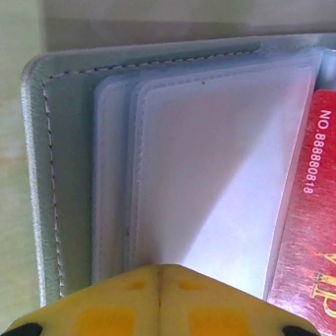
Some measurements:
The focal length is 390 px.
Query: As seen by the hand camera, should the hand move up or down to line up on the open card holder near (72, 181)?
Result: up
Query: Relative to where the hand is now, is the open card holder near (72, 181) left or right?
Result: left
